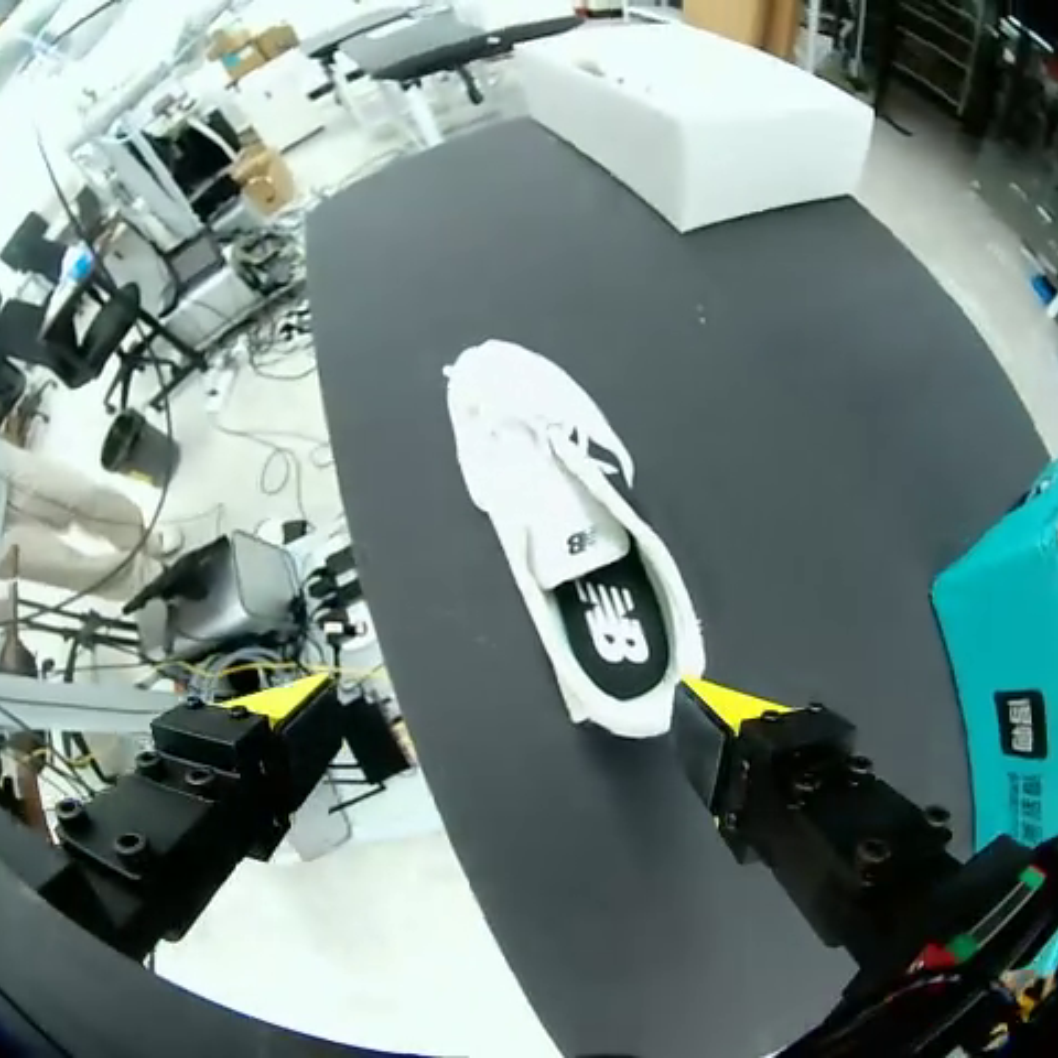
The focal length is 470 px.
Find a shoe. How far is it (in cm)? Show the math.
Pixel: (545, 468)
Endpoints: (509, 567), (634, 510)
Apparent size = √((634 − 509)² + (567 − 510)²) = 137 px
Actual size ≈ 7.5 cm
Depth = focal length × actual size ÷ apparent size = 470 × 7.5 ÷ 137 = 25.7 cm
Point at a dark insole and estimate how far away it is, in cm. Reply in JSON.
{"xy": [609, 607], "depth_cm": 26.8}
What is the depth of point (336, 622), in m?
1.010
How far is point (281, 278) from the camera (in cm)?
154.5
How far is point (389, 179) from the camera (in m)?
0.536
